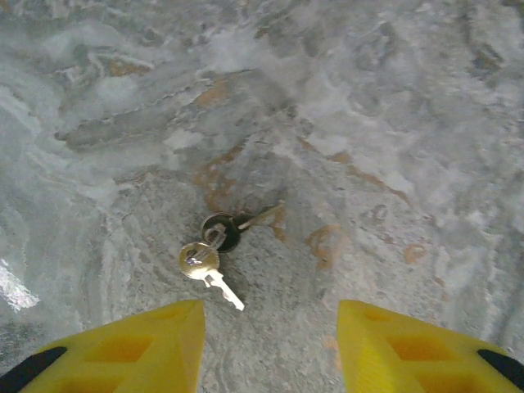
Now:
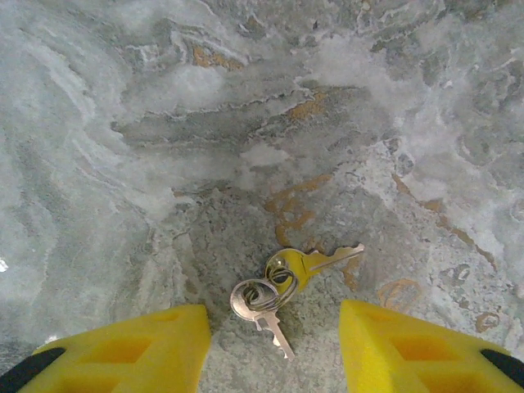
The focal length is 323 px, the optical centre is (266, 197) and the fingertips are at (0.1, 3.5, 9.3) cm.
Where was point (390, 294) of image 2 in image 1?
[319, 240]
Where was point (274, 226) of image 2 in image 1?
[203, 197]
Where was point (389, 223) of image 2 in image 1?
[303, 178]
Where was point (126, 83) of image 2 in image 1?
[61, 101]
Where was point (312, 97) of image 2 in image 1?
[213, 84]
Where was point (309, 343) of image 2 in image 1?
[255, 293]
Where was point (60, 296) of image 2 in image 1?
[40, 280]
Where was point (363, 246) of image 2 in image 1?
[285, 202]
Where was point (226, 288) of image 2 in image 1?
[174, 255]
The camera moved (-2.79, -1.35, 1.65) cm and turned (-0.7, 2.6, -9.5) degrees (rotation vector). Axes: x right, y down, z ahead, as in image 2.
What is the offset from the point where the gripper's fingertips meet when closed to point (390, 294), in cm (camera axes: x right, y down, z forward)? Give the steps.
Same point in image 1: (319, 240)
Lens distortion: small
Corrected for the turn = (319, 240) rotated by (0.7, -2.6, 9.5) degrees = (297, 243)
Shift in x = 297 - 390 = -93 px
Pixels from centre = 297 - 266 = 31 px
Depth = (focal length * move right - pixels from centre * move ahead) / shift = (323 * (-2.79) - 31 * 1.65) / (-93) = (-901.17 - 51.15) / (-93) = -952.32 / (-93) = 10.2 cm
Right of the camera = (x - centre x) * depth / focal length = (390 - 266) * 10.2 / 323 = 3.9 cm
Down from the camera = (y - centre y) * depth / focal length = (294 - 197) * 10.2 / 323 = 3.1 cm
From the fingertips = (right, down, depth) - fingertips = (3.9, 3.1, 10.2) - (0.1, 3.5, 9.3) = (3.8, -0.4, 0.9) cm
Between the fingers? maybe
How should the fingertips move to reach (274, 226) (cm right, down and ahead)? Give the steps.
Same point in image 1: (203, 197)
Lens distortion: small
Corrected for the turn = (203, 197) rotated by (0.7, -2.6, 9.5) degrees = (189, 181)
Shift in x = 189 - 274 = -85 px
Pixels from centre = 189 - 266 = -77 px
Depth = (focal length * move right - pixels from centre * move ahead) / shift = (323 * (-2.79) - (-77) * 1.65) / (-85) = (-901.17 - (-127.05)) / (-85) = -774.12 / (-85) = 9.1 cm
Right of the camera = (x - centre x) * depth / focal length = (274 - 266) * 9.1 / 323 = 0.2 cm
Down from the camera = (y - centre y) * depth / focal length = (226 - 197) * 9.1 / 323 = 0.8 cm
From the fingertips = (right, down, depth) - fingertips = (0.2, 0.8, 9.1) - (0.1, 3.5, 9.3) = (0.1, -2.7, -0.2) cm
Between the fingers? no
